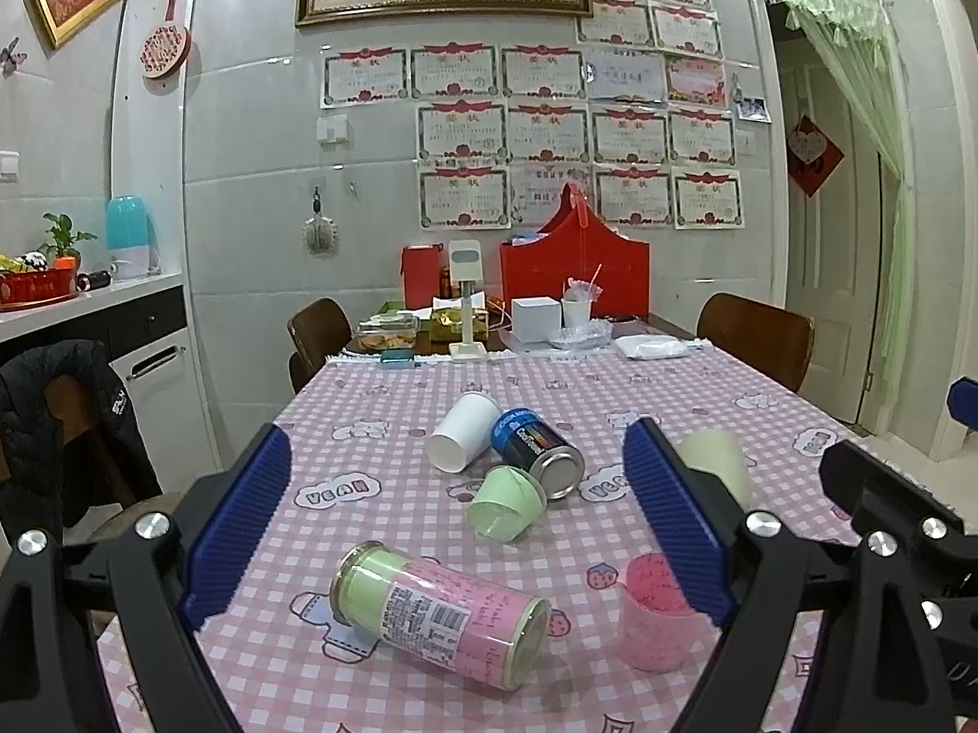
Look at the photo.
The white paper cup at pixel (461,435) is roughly 0.059 meters across.
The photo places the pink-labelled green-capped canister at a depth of 0.218 meters.
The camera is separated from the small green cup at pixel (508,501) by 0.373 meters.
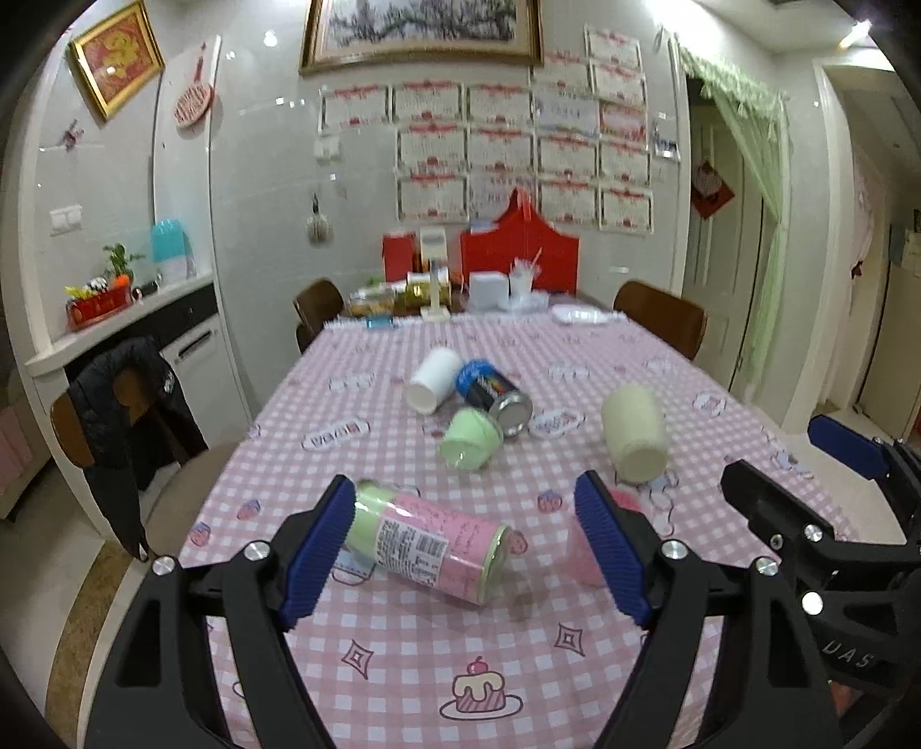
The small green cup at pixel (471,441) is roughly 0.056 meters across.
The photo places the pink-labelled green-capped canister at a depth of 0.224 meters.
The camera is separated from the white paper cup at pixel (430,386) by 0.476 meters.
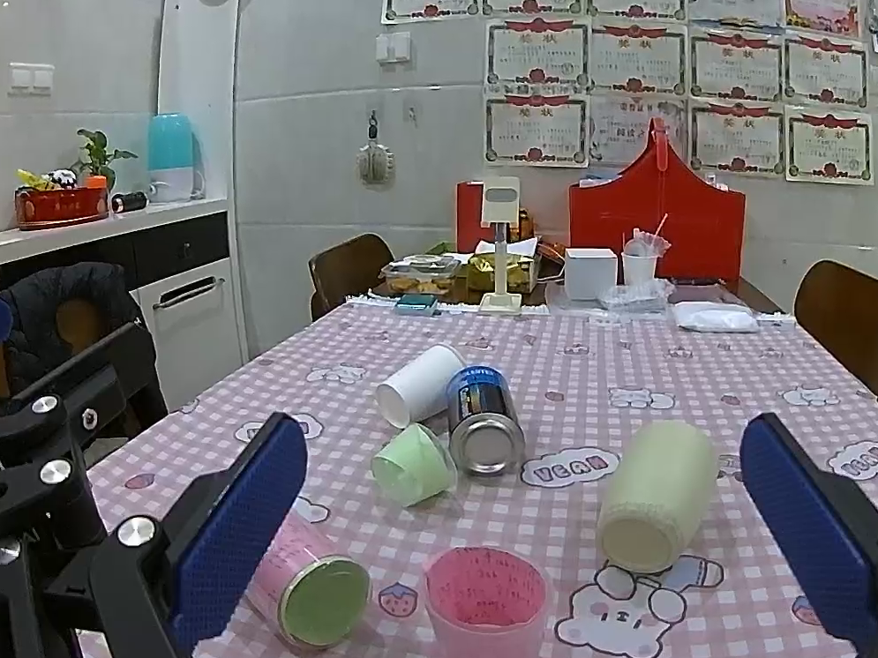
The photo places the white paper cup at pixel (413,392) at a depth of 0.527 meters.
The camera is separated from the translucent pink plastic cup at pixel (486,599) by 0.276 meters.
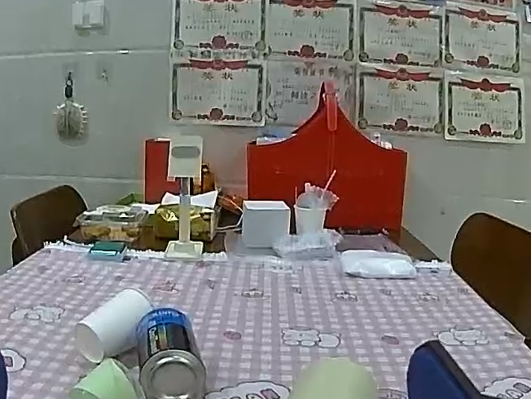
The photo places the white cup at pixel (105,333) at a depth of 0.541 meters.
